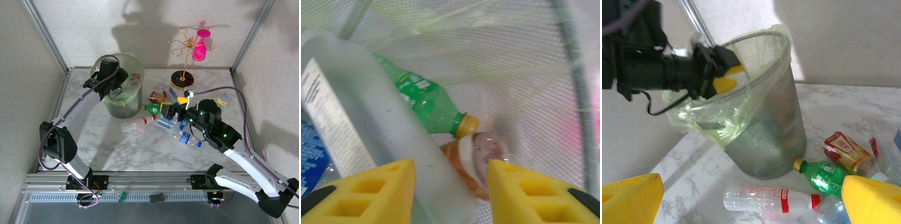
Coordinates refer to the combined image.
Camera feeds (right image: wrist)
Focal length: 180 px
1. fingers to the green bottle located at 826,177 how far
31.0 centimetres
